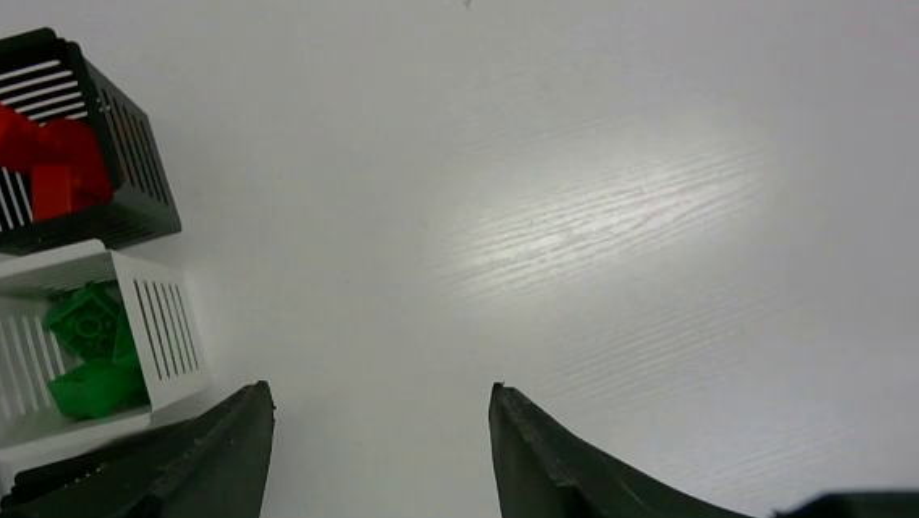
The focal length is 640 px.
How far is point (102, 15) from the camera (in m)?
0.38
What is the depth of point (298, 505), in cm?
38.8
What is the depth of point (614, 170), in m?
0.40
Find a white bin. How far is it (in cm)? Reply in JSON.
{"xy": [4, 355], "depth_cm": 30.6}
